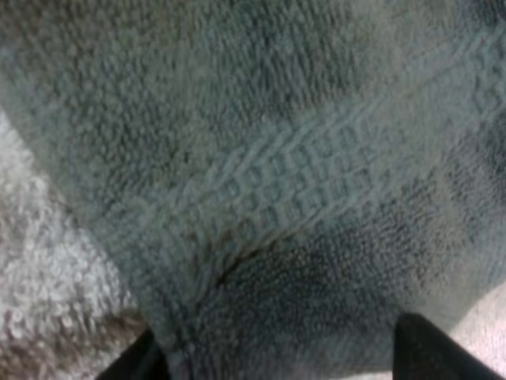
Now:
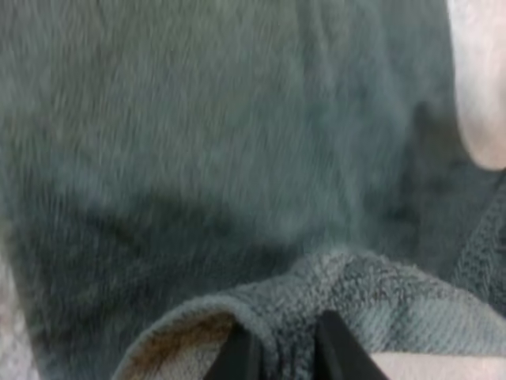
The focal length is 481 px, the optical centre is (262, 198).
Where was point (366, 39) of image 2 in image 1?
out of view
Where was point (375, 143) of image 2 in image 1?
out of view
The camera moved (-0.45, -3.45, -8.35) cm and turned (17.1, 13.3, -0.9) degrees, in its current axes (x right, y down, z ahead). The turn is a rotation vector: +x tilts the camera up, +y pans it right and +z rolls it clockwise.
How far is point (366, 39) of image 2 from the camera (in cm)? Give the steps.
In image 1: out of view, so can't triangulate
Depth by eye: about 17.9 cm
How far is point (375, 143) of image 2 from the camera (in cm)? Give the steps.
In image 1: out of view, so can't triangulate
Depth by eye: about 18.0 cm
